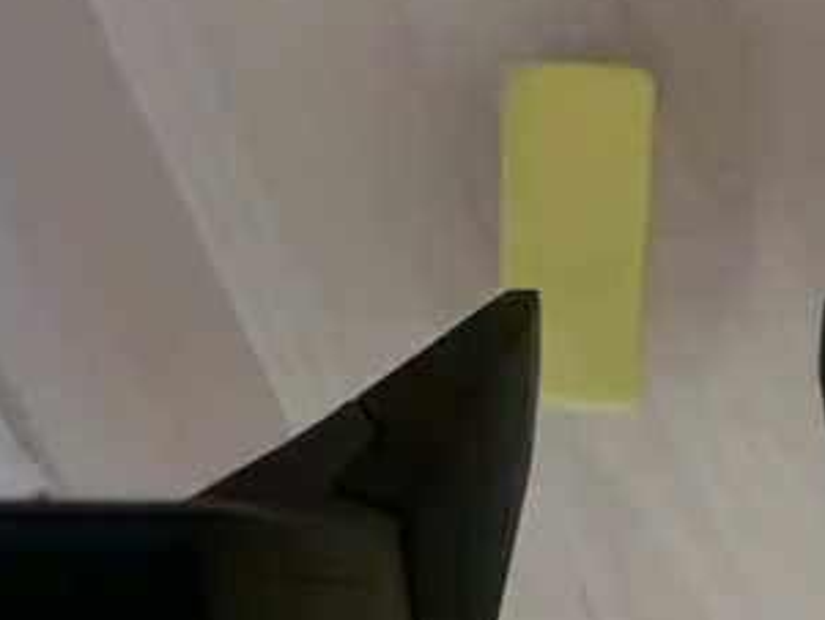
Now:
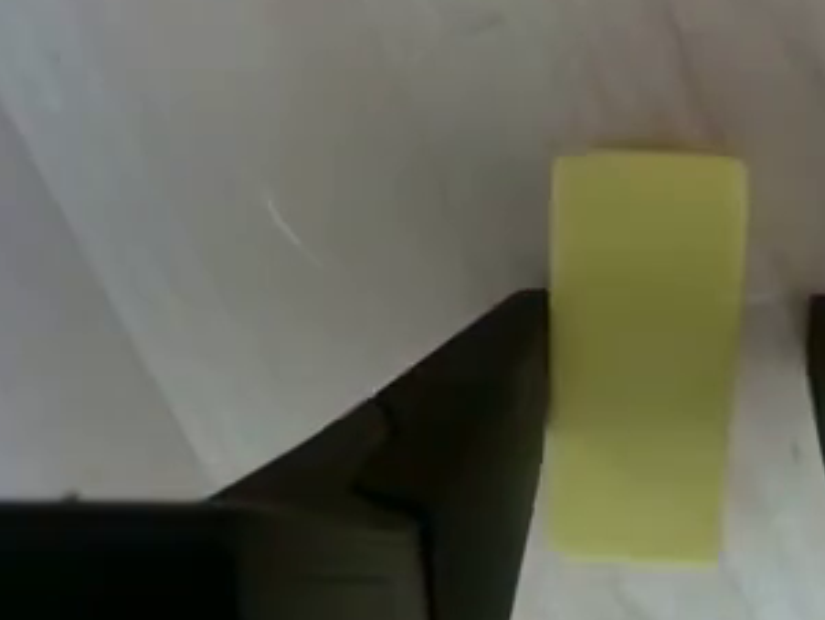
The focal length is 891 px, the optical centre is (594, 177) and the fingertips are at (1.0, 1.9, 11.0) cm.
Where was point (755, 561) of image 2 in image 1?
[674, 402]
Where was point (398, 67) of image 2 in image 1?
out of view
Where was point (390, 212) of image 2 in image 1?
[387, 111]
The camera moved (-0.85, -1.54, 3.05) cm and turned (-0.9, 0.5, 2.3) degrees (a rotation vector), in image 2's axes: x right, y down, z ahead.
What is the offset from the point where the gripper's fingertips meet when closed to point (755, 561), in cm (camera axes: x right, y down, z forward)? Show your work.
Match in image 1: (674, 402)
Lens distortion: small
Corrected for the turn = (674, 402) rotated by (0.9, -0.5, -2.3) degrees = (675, 384)
Parallax in y = 384 - 561 = -177 px
Pixels from centre = 384 - 177 = 207 px
Depth = (focal length · move down - pixels from centre · move ahead) / parallax = (891 · (-1.54) - 207 · 3.05) / (-177) = (-1372.14 - 631.35) / (-177) = -2003.49 / (-177) = 11.3 cm
Right of the camera = (x - centre x) · depth / focal length = (755 - 594) · 11.3 / 891 = 2.0 cm
Down from the camera = (y - centre y) · depth / focal length = (561 - 177) · 11.3 / 891 = 4.9 cm
Offset = (right, down, depth) - fingertips = (2.0, 4.9, 11.3) - (1.0, 1.9, 11.0) = (1.0, 3.0, 0.3) cm
Is that point where the fingertips would close? no
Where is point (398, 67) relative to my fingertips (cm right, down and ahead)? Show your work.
Match in image 1: out of view, so can't triangulate
Depth by eye ≈ 10.5 cm
Right of the camera = (x - centre x) · depth / focal length = (398 - 594) · 10.5 / 891 = -2.3 cm
Down from the camera = (y - centre y) · depth / focal length = (67 - 177) · 10.5 / 891 = -1.3 cm
Offset = (right, down, depth) - fingertips = (-2.3, -1.3, 10.5) - (1.0, 1.9, 11.0) = (-3.3, -3.2, -0.5) cm
Is that point where the fingertips would close? no
